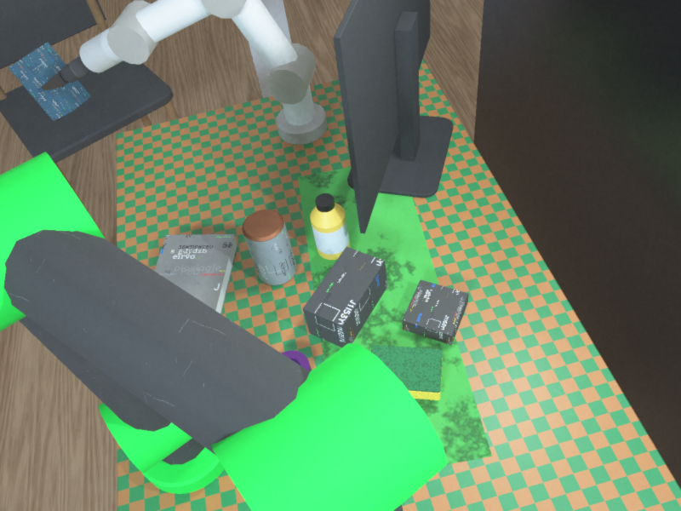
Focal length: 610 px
### depth of the spot at (x=240, y=153)
A rough figure will do. Reply in plain English.
Roughly 1228mm from the viewpoint.

### I need to know which is nearer the camera, the spot at (x=246, y=43) or the box located at (x=346, y=297). Reply in plain English.
The closer one is the box located at (x=346, y=297).

### Is the sponge located at (x=414, y=368) farther from the camera than the spot at (x=250, y=78), or is it the other way around? Reply in plain English.
The spot at (x=250, y=78) is further away.

### Compare the depth of the spot at (x=642, y=167) and the spot at (x=671, y=37). Which is farther? Reply in plain English.
The spot at (x=642, y=167) is farther.

### Has the bottle located at (x=329, y=226) got more than 700mm of space between it and the camera?
yes

### Let me know the depth of the spot at (x=486, y=181). A rough figure will do. Reply in plain English.
About 1100mm.

